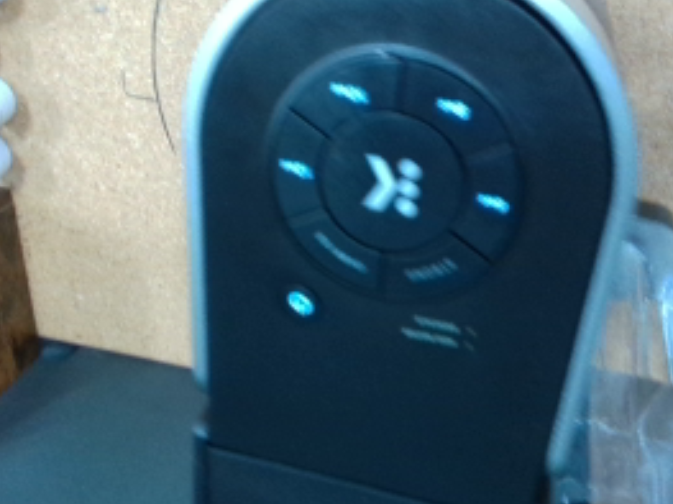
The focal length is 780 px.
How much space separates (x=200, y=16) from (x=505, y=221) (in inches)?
15.00

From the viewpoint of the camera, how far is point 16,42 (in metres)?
0.571

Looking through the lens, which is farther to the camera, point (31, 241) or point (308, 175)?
point (31, 241)

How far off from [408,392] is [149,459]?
382 mm

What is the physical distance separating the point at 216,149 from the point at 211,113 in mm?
10

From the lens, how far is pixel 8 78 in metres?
0.587

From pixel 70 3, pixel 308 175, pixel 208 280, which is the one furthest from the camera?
pixel 70 3

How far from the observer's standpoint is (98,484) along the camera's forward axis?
543mm

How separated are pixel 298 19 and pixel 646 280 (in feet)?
1.088

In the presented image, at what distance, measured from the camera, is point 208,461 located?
0.271 meters

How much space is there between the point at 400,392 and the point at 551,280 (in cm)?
5.9

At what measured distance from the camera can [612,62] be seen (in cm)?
18.2

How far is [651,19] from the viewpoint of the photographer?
45.4cm

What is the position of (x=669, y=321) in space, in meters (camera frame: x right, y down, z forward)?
(0.179, 0.037, 0.425)

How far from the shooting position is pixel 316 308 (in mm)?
230

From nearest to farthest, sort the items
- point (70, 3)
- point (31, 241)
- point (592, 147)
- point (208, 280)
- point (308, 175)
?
1. point (592, 147)
2. point (308, 175)
3. point (208, 280)
4. point (70, 3)
5. point (31, 241)

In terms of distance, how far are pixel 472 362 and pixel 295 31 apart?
10.3 cm

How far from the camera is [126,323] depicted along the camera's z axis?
665mm

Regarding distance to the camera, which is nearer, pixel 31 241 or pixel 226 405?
pixel 226 405

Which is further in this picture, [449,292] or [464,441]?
[464,441]

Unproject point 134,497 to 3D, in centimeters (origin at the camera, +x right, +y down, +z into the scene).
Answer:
(-13.8, 16.8, 53.4)

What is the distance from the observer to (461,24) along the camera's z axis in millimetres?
183

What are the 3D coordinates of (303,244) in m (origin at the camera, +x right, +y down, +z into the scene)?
(-0.009, -0.002, 0.220)
